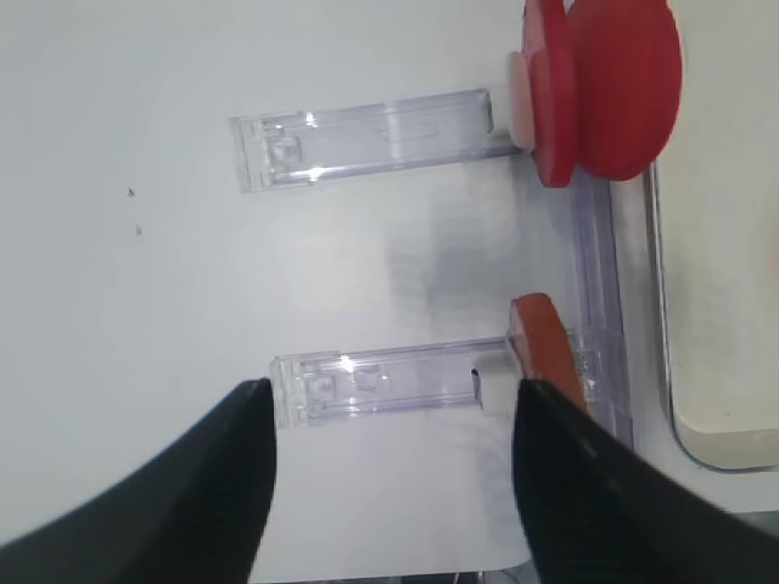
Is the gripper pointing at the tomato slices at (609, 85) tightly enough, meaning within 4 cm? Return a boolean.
false
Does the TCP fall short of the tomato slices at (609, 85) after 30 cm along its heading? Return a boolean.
false
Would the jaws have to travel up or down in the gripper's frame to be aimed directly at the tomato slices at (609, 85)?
up
